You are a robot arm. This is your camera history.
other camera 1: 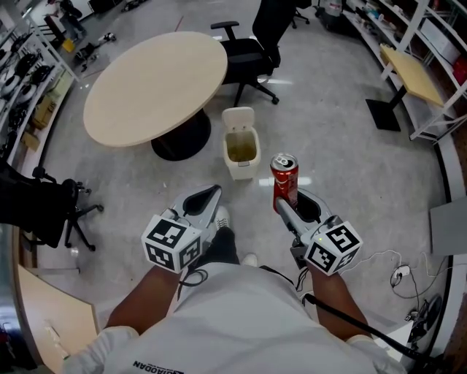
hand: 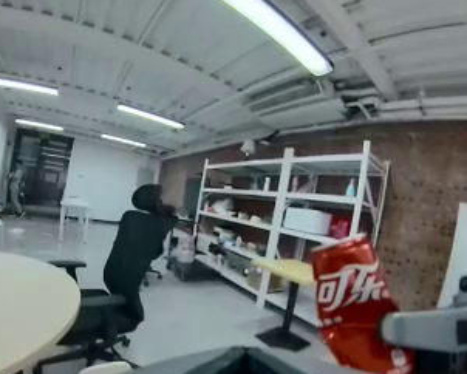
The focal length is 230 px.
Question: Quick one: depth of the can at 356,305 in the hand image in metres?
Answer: around 0.15 meters

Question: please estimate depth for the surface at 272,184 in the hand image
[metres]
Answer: around 3.44 meters

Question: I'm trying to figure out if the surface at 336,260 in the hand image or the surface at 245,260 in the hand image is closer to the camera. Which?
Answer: the surface at 336,260 in the hand image

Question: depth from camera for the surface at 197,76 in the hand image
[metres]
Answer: around 2.93 meters

